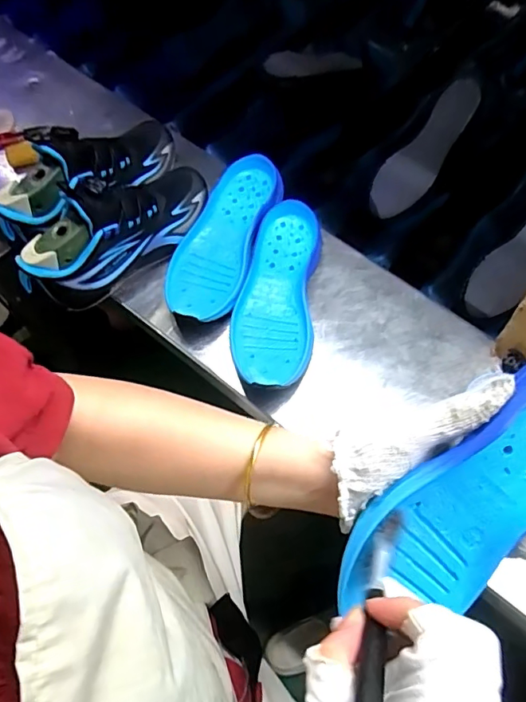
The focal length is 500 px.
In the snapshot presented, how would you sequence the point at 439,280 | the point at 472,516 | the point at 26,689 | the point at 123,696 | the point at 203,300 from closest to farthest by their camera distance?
the point at 26,689, the point at 123,696, the point at 472,516, the point at 203,300, the point at 439,280

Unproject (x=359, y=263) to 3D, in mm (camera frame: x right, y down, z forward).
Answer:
(120, -106, 629)

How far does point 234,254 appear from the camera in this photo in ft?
2.037

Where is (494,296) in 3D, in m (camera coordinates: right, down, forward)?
(0.302, -0.070, 0.647)

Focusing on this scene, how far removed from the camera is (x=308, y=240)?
61.7 centimetres

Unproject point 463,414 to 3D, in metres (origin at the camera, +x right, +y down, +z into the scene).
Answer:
(0.120, 0.038, 0.291)

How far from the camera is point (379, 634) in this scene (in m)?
0.233

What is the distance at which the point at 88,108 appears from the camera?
768 mm

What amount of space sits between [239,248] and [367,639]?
1.575 ft

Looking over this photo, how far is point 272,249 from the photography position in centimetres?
61.8

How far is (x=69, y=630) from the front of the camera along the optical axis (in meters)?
0.178

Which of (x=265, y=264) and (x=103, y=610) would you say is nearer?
(x=103, y=610)

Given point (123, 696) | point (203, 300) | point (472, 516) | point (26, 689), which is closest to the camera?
point (26, 689)

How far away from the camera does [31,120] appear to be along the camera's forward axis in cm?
76.8

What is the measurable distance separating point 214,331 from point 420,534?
354 millimetres

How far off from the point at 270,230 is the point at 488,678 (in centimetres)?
51.5

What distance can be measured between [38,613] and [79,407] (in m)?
0.170

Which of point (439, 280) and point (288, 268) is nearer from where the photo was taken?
point (288, 268)

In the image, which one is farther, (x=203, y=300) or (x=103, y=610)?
(x=203, y=300)

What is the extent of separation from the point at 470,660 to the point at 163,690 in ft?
0.454

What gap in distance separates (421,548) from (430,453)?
63mm

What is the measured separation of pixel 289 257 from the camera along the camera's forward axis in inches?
24.04

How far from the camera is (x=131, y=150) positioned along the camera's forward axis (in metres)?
0.651
